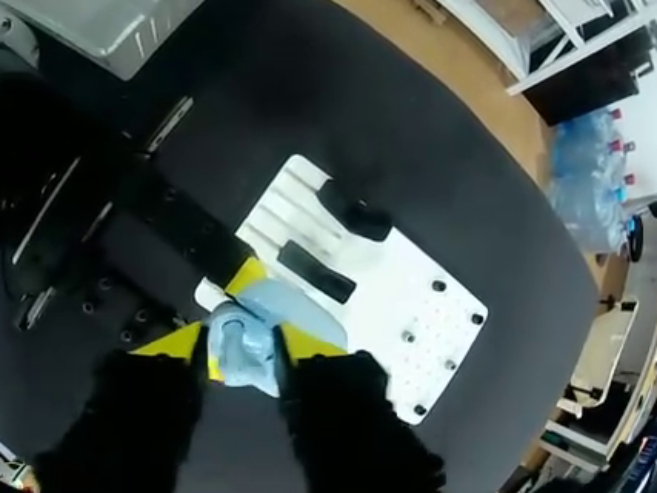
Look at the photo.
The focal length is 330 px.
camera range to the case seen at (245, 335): 12.0 centimetres
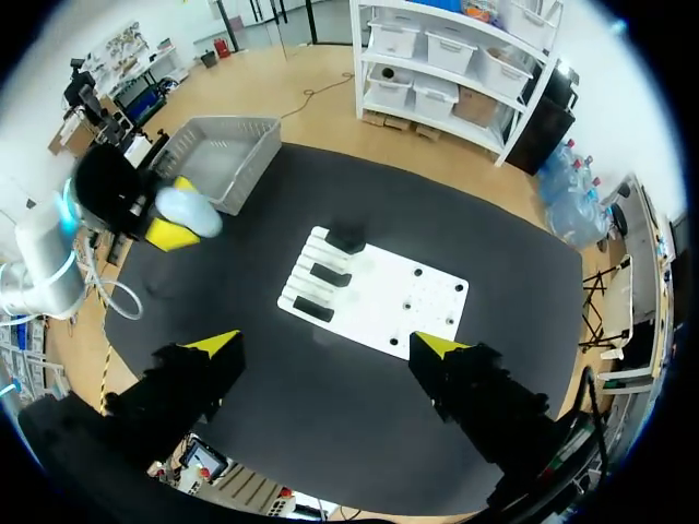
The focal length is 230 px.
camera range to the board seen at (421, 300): 35.4 centimetres
